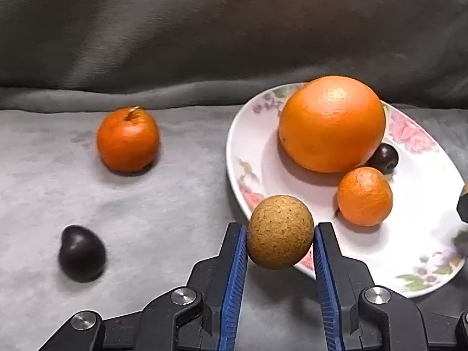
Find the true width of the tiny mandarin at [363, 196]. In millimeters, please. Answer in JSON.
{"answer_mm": 35}

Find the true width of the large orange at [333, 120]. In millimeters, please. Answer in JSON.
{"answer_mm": 70}

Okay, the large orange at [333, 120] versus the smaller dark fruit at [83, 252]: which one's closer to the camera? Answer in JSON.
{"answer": "smaller dark fruit"}

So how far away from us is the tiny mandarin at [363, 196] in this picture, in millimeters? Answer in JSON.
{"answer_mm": 192}

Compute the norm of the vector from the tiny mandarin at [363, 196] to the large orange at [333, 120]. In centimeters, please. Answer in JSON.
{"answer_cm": 4.8}

